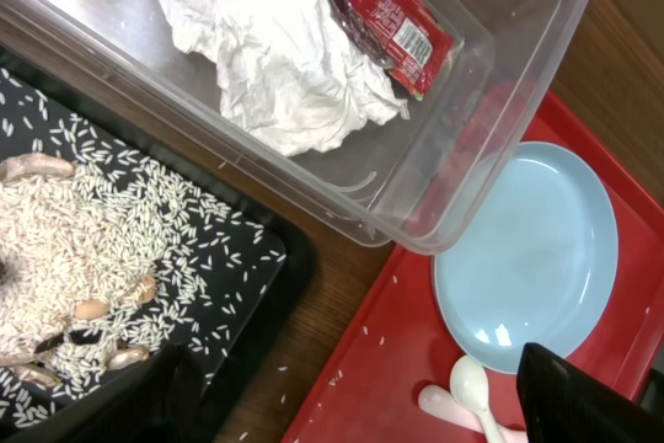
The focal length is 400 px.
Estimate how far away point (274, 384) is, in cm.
27.3
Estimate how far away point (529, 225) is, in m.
0.335
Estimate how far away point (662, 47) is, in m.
0.385
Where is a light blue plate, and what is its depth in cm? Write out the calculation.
Location: (524, 275)
Edge pixels: (469, 353), (598, 179)
Size in pixels = √((598 - 469)² + (353 - 179)²) = 217 px
Actual size ≈ 18.3 cm
Distance = focal length × actual size / size in pixels = 400 × 18.3 / 217 = 33.7 cm
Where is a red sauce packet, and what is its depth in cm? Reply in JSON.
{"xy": [415, 41], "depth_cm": 27.0}
